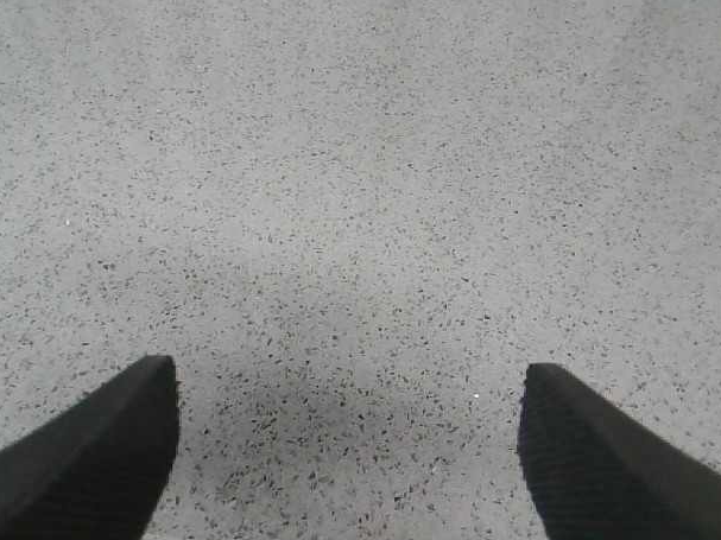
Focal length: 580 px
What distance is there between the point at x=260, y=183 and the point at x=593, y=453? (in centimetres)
28.2
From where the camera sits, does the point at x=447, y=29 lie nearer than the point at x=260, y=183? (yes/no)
No
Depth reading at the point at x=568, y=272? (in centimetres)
32.7
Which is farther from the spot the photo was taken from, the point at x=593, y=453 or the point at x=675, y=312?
point at x=675, y=312
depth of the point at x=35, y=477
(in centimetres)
7.1
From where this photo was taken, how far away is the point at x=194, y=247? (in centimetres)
31.6
